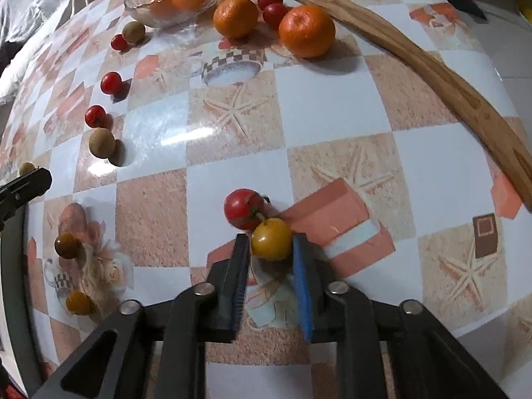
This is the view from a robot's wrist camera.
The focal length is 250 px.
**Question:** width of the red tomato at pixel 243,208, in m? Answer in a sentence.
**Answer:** To fit around the red tomato at pixel 243,208, the fingers should spread 0.020 meters.

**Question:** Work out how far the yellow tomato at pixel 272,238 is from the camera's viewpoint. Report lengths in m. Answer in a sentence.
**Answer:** The z-distance from the camera to the yellow tomato at pixel 272,238 is 0.116 meters.

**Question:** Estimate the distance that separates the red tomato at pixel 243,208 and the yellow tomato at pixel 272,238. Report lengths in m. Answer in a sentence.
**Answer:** Measured point to point, the red tomato at pixel 243,208 and the yellow tomato at pixel 272,238 are 0.020 meters apart.

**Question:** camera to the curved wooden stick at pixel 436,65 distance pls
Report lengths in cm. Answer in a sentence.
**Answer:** The range from the camera to the curved wooden stick at pixel 436,65 is 12.9 centimeters.

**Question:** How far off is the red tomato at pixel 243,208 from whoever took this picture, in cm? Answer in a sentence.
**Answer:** The camera sees the red tomato at pixel 243,208 at a depth of 12.1 centimeters.

